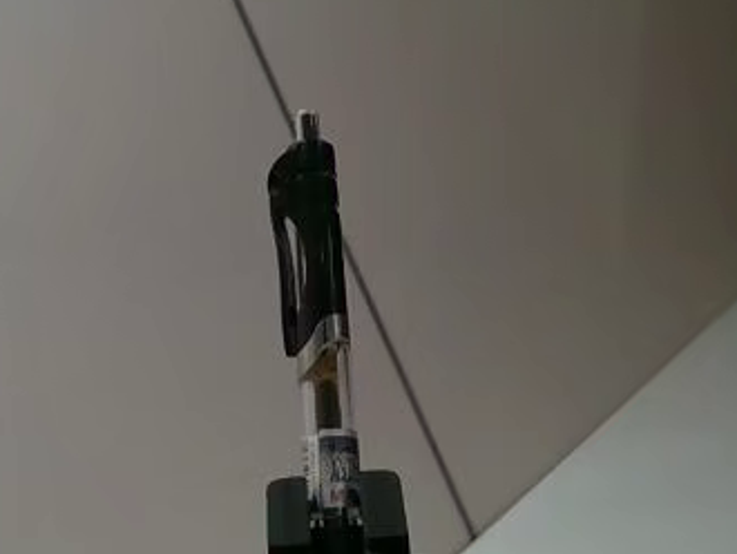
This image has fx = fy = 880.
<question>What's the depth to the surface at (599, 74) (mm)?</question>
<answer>about 731 mm</answer>
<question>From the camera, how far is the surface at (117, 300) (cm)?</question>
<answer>about 49.3 cm</answer>
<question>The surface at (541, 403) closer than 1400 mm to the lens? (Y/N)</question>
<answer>Y</answer>
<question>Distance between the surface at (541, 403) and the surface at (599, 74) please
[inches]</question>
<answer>about 10.7 in</answer>
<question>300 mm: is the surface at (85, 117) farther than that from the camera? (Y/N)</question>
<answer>Y</answer>
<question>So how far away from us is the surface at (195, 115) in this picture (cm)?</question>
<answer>about 51.7 cm</answer>
